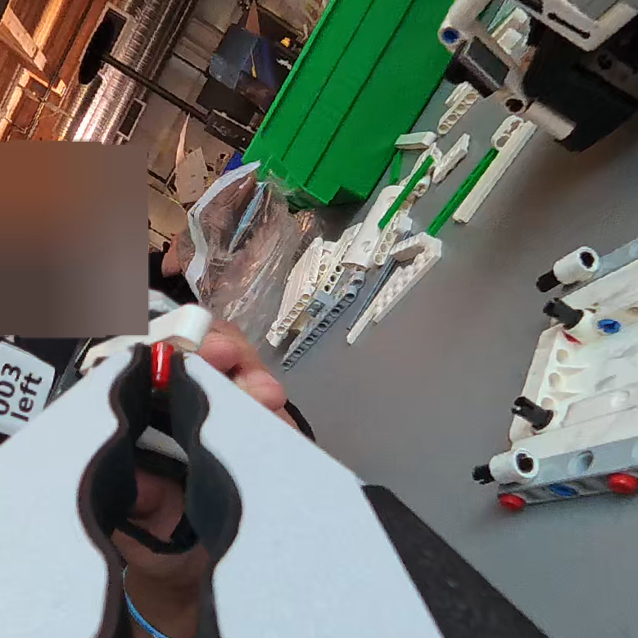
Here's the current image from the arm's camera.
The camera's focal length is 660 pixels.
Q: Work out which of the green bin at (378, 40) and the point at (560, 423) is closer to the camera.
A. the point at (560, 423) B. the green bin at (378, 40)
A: A
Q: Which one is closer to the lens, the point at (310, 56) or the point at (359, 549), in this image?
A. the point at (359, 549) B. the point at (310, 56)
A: A
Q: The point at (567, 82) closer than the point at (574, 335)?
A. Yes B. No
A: B
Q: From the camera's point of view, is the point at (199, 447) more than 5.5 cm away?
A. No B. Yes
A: B
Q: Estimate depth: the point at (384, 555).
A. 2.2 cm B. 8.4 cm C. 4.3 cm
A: B
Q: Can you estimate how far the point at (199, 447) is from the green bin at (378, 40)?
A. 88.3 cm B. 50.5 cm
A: B
